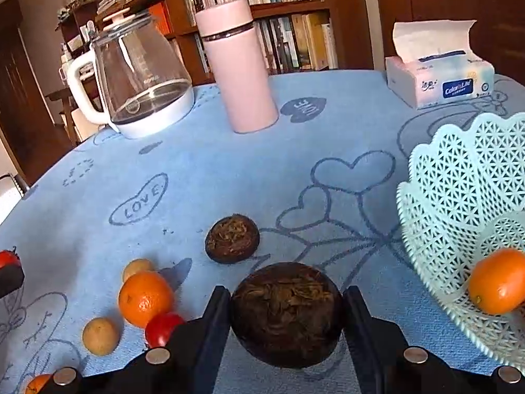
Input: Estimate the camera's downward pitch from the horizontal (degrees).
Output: 37
